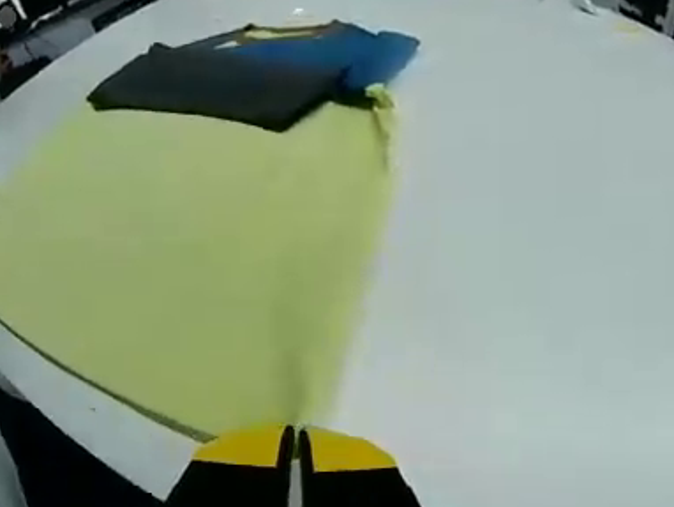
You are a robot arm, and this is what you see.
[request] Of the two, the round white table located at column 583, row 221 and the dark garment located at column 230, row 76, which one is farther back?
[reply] It would be the dark garment.
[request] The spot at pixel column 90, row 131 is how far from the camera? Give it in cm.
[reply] 30.2 centimetres, roughly.
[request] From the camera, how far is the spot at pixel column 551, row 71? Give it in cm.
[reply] That's 33.2 centimetres.
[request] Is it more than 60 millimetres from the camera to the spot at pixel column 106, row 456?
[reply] Yep.
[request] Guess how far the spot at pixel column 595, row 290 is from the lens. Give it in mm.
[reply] Roughly 165 millimetres.
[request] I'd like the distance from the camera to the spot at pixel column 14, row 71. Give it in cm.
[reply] Roughly 173.1 centimetres.
